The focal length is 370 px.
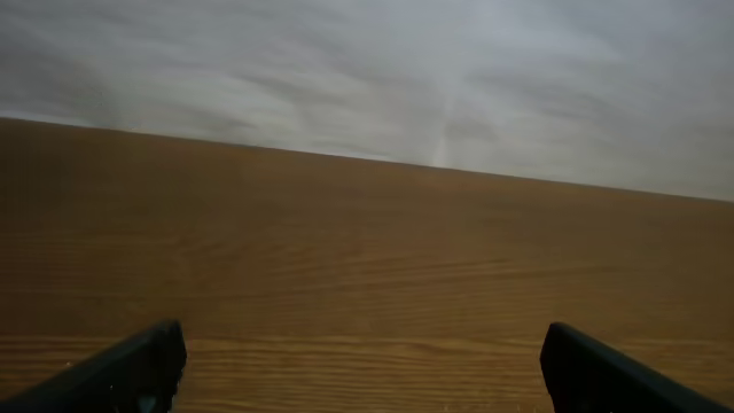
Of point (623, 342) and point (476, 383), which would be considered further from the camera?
point (623, 342)

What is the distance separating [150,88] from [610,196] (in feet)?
2.744

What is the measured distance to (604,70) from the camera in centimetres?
62.7

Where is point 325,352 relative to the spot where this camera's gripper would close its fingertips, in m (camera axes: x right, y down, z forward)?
(-0.027, 0.082, 0.203)

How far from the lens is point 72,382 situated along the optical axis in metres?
0.065

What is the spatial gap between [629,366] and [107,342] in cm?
32.1

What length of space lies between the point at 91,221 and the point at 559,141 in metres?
0.736

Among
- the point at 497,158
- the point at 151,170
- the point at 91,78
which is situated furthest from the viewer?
the point at 497,158

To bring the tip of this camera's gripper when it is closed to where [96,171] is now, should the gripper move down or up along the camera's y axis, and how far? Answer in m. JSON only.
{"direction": "up", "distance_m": 0.082}

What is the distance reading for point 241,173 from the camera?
0.537 m

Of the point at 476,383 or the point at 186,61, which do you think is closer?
the point at 476,383

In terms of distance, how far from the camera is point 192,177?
50.3 centimetres

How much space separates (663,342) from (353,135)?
490mm

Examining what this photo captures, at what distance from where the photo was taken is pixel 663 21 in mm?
594

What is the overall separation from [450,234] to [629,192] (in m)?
0.515

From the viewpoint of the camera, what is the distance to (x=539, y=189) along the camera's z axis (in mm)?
682

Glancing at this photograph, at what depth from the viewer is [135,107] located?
0.573 meters

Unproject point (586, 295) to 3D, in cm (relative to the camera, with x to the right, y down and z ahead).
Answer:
(26.3, 10.2, 42.6)

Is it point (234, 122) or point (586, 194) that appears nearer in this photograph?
point (234, 122)

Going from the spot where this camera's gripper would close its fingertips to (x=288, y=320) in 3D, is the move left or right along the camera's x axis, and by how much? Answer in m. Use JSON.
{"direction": "left", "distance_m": 0.061}

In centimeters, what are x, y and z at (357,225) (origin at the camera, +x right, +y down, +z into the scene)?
(-0.2, 2.3, 47.0)

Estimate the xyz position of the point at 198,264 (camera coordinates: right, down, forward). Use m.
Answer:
(-0.156, 0.056, 0.361)

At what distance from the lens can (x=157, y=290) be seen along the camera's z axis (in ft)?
1.063

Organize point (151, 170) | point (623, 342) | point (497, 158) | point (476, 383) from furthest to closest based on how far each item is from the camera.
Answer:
1. point (497, 158)
2. point (151, 170)
3. point (623, 342)
4. point (476, 383)

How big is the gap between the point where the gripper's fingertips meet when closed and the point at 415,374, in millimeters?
227

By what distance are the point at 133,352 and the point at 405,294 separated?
316mm

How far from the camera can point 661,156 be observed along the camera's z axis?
739 mm
